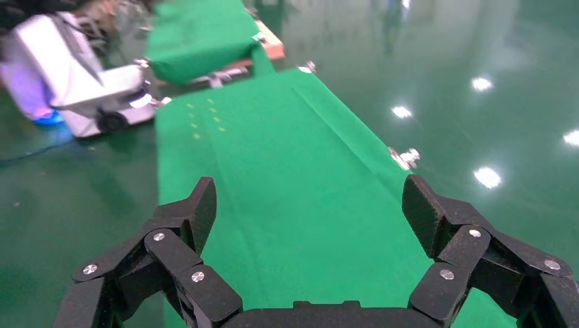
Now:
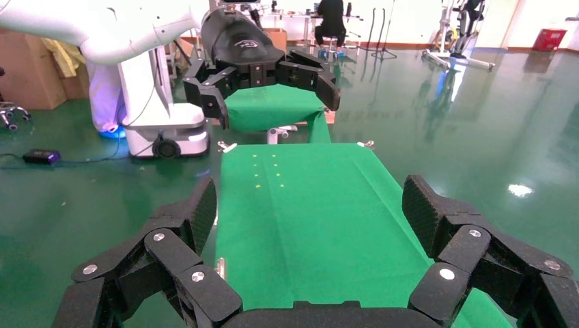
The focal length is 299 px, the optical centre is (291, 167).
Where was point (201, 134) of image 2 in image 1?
[143, 97]
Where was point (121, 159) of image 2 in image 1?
[66, 144]
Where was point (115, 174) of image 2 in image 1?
[64, 161]
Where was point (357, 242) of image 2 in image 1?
[303, 169]
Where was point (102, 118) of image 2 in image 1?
[30, 105]
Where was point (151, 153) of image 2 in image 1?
[96, 130]
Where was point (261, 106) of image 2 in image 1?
[192, 51]
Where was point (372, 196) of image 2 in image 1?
[316, 119]
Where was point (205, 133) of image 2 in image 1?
[148, 96]
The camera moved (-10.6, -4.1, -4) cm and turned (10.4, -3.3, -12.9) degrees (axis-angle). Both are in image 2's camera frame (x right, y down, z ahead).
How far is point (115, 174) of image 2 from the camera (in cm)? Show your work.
Same point in image 1: (64, 161)
Lens distortion: small
Corrected for the turn = (64, 161) rotated by (-10.4, 3.3, 12.9) degrees = (91, 167)
Shift in x = 91 - 115 = -24 px
Pixels from centre = 91 - 291 = -200 px
Depth = (focal length * move right - pixels from centre * move ahead) / shift = (299 * (-10.6) - (-200) * (-4)) / (-24) = (-3169.4 - 800) / (-24) = -3969.4 / (-24) = 165.4 cm
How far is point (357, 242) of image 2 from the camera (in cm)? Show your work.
Same point in image 1: (303, 169)
Lens distortion: small
Corrected for the turn = (303, 169) rotated by (-10.4, 3.3, 12.9) degrees = (314, 228)
Shift in x = 314 - 357 = -43 px
Pixels from centre = 314 - 291 = 23 px
Depth = (focal length * move right - pixels from centre * move ahead) / shift = (299 * (-10.6) - 23 * (-4)) / (-43) = (-3169.4 - (-92)) / (-43) = -3077.4 / (-43) = 71.6 cm
